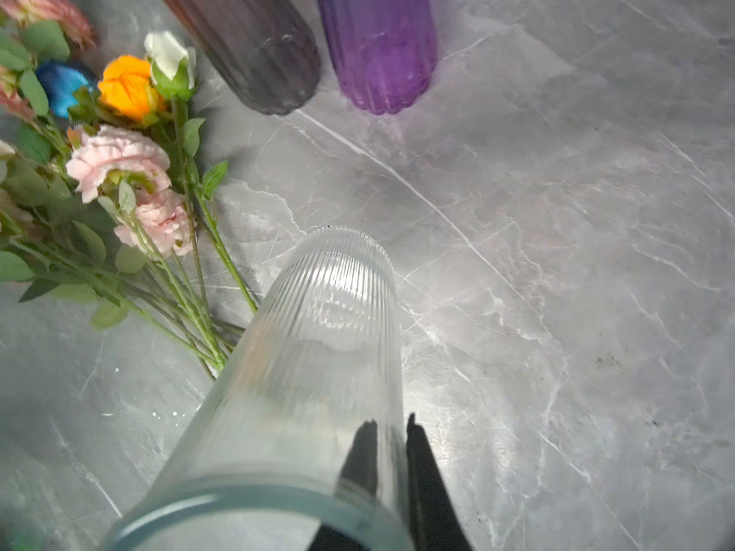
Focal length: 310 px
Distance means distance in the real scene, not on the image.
Operator: Kindly provide the distance between pixel x=202, y=198 and pixel x=715, y=484.
Robot: 57.7 centimetres
Operator: Which is further into the scene, pixel x=202, y=198 or pixel x=654, y=365?
Robot: Pixel x=202, y=198
Operator: I'd like the distance from the camera to pixel x=596, y=227.
Robot: 29.2 centimetres
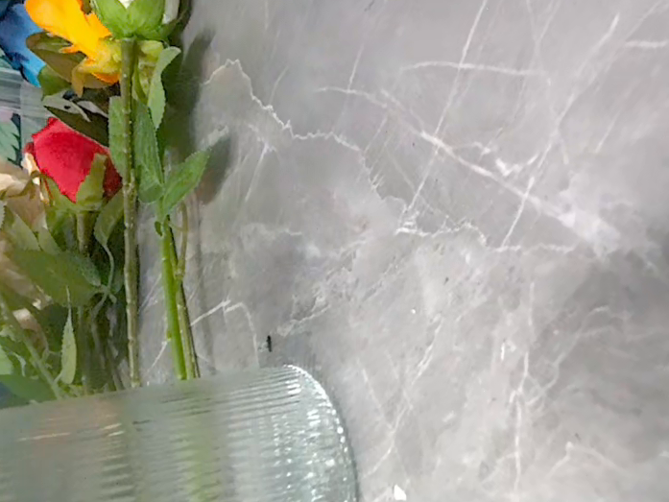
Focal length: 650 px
Operator: Kindly provide the distance between pixel x=603, y=126 and pixel x=475, y=466.
Robot: 8.9 centimetres
Operator: Which is further into the scene, pixel x=475, y=466 or pixel x=45, y=323?
Robot: Pixel x=45, y=323
Operator: I'd like the distance from the camera to pixel x=266, y=311.
Robot: 28.1 centimetres
